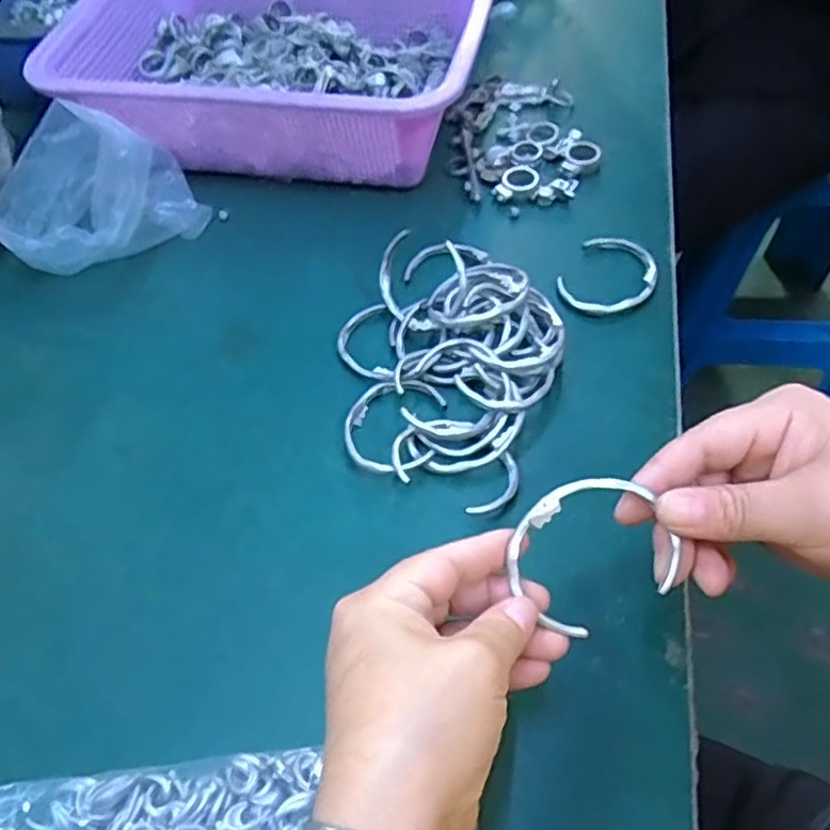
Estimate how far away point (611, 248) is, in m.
0.429
